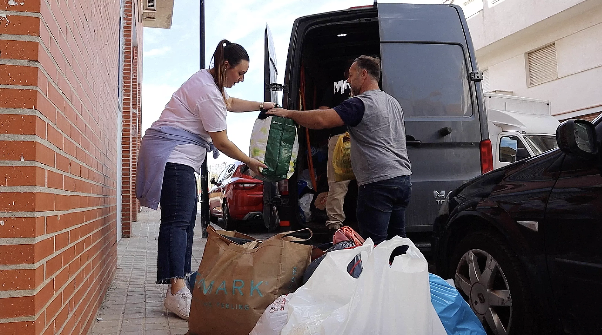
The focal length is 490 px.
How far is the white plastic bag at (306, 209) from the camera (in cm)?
555.5
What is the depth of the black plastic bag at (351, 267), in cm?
266.0
